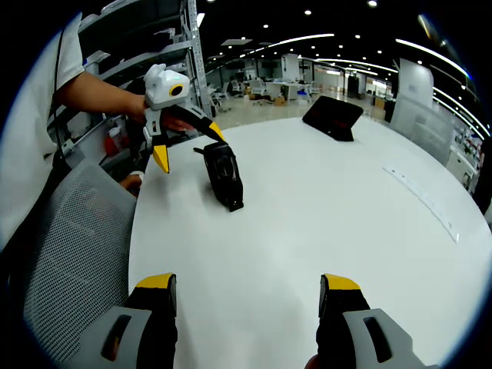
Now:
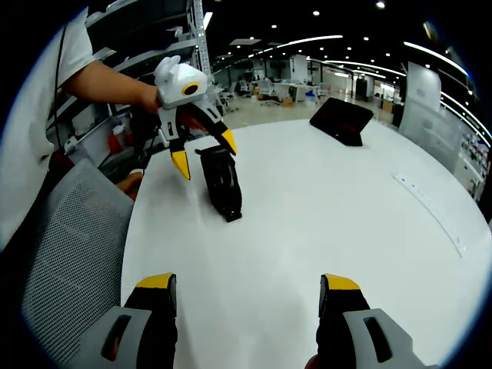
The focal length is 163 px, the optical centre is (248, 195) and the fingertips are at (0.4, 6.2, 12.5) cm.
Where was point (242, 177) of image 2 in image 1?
[241, 172]
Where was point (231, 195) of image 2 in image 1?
[233, 188]
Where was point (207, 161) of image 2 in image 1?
[209, 157]
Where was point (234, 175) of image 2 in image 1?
[236, 168]
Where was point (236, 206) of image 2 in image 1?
[238, 197]
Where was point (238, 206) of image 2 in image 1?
[240, 197]
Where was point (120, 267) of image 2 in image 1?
[125, 263]
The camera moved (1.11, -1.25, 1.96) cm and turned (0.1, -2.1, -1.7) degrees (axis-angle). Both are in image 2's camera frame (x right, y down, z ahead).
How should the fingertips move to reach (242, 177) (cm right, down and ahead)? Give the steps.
In image 1: (241, 172)
Lens distortion: small
With the camera's turn undone = (241, 172) rotated by (-0.1, 2.1, 1.7) degrees = (248, 172)
Disparity in x = 248 - 242 = 6 px, too small to triangulate
Depth ≈ 30.7 cm
Right of the camera = (x - centre x) * depth / focal length = (242 - 248) * 30.7 / 163 = -1.1 cm
Down from the camera = (y - centre y) * depth / focal length = (177 - 195) * 30.7 / 163 = -3.4 cm
From the fingertips = (right, down, depth) - fingertips = (-1.1, -3.4, 30.7) - (0.4, 6.2, 12.5) = (-1.5, -9.6, 18.2) cm
Between the fingers? no
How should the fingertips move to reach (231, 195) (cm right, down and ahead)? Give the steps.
In image 1: (233, 188)
Lens distortion: small
With the camera's turn undone = (233, 188) rotated by (-0.1, 2.1, 1.7) degrees = (239, 188)
Disparity in x = 239 - 231 = 8 px, too small to triangulate
Depth ≈ 22.7 cm
Right of the camera = (x - centre x) * depth / focal length = (231 - 248) * 22.7 / 163 = -2.4 cm
Down from the camera = (y - centre y) * depth / focal length = (195 - 195) * 22.7 / 163 = 0.0 cm
From the fingertips = (right, down, depth) - fingertips = (-2.4, 0.0, 22.7) - (0.4, 6.2, 12.5) = (-2.8, -6.2, 10.2) cm
Between the fingers? no
